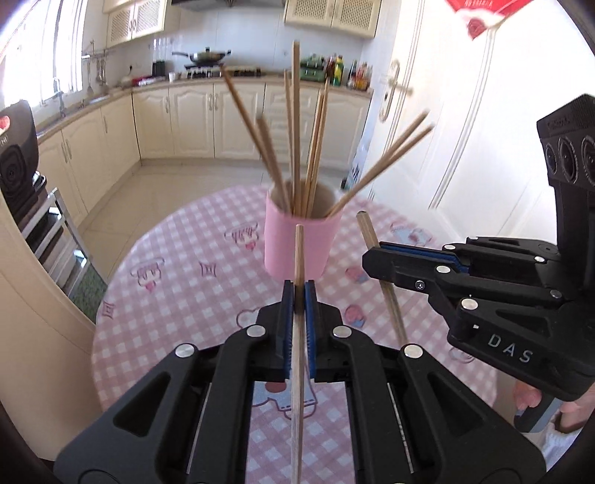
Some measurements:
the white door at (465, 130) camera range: 410 mm
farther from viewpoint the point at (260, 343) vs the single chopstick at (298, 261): the single chopstick at (298, 261)
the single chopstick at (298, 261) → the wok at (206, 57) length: 2076 mm
